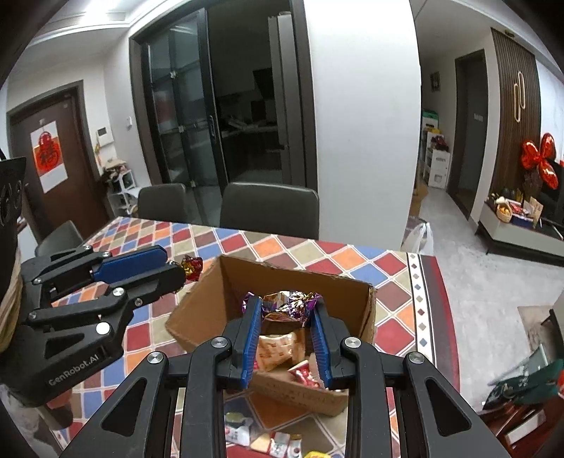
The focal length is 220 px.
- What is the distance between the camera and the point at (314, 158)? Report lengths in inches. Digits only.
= 47.6
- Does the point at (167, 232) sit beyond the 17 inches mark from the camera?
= yep
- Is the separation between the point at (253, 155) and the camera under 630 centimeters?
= yep
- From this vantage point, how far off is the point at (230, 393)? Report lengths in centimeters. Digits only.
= 27.8
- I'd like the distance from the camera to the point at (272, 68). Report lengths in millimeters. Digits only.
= 1137
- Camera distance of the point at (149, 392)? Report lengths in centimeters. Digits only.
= 4.7
